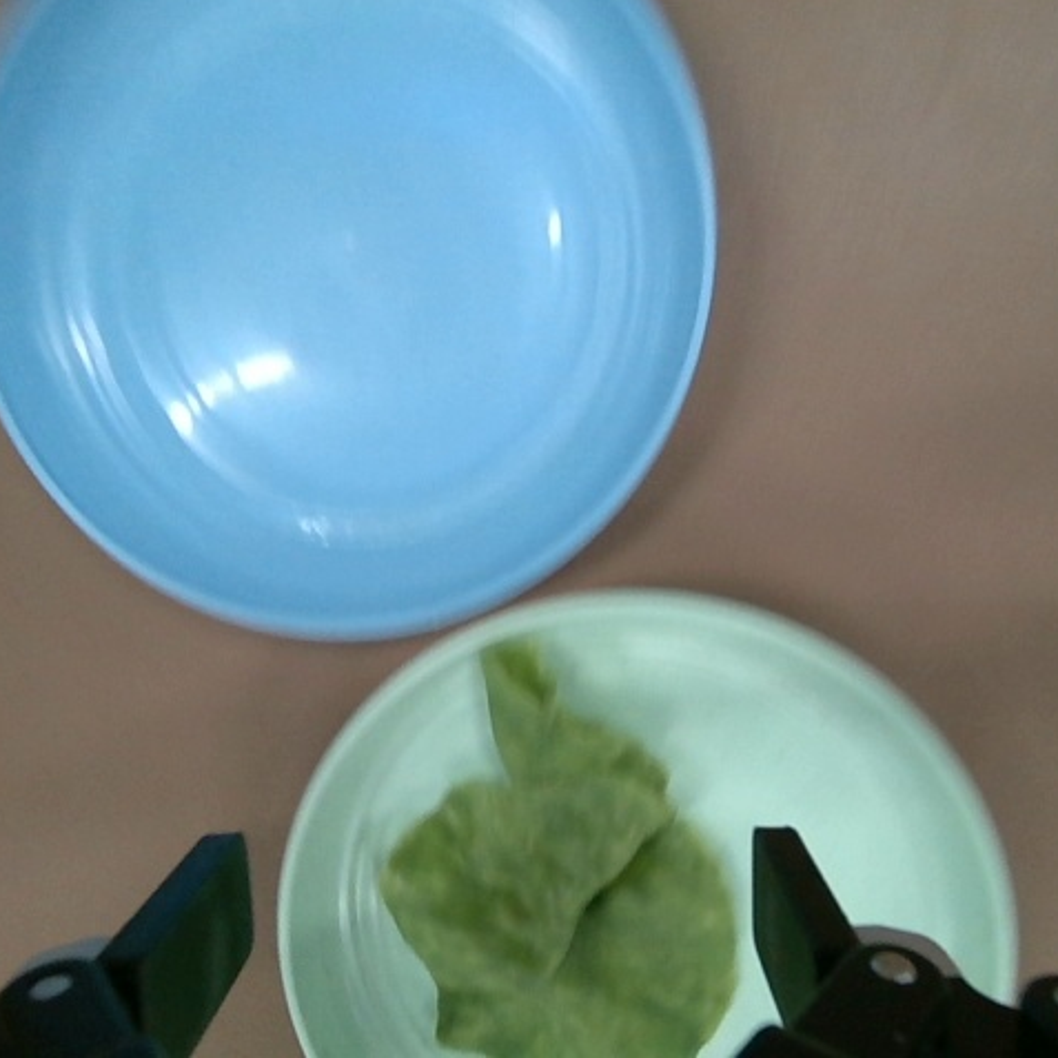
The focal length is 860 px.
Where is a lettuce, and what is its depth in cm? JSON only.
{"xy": [566, 903], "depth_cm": 21.7}
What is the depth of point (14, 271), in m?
0.23
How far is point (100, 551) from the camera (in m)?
0.25
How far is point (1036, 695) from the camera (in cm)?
22.0
